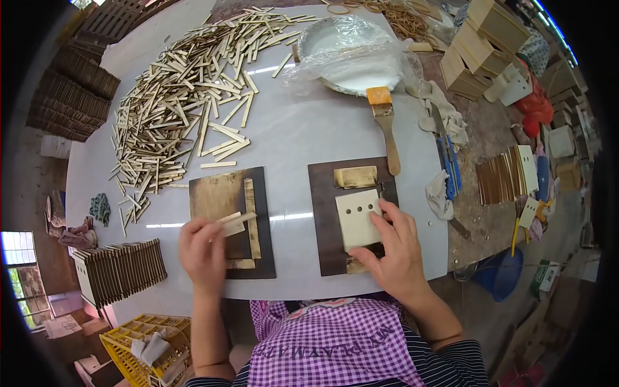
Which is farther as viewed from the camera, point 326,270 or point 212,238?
point 326,270

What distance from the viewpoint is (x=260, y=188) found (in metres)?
0.34

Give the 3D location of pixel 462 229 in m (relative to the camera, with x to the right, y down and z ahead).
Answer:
(0.333, 0.067, 0.315)

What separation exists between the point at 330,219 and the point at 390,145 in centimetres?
15.8

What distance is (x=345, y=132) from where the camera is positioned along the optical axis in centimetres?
33.5

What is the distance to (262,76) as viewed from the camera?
357 millimetres

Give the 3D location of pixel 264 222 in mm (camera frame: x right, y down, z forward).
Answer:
(-68, 42, 331)

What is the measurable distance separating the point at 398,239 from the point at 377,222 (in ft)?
0.14

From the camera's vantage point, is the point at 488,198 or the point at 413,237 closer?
the point at 413,237

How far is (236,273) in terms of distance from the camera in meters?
0.32

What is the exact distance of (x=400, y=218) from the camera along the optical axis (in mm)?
261

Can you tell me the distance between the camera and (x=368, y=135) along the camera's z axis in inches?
13.00

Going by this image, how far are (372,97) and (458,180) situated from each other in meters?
0.24

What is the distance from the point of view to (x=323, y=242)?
1.042ft

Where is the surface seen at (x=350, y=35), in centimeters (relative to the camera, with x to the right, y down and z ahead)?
(9.0, -31.6, 28.0)

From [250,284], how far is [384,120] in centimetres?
36.7

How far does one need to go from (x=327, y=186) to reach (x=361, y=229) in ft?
0.29

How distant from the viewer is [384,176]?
315 millimetres

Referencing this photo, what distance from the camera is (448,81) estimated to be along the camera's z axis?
324mm

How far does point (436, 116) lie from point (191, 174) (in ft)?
1.72

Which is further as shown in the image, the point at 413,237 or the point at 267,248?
the point at 267,248
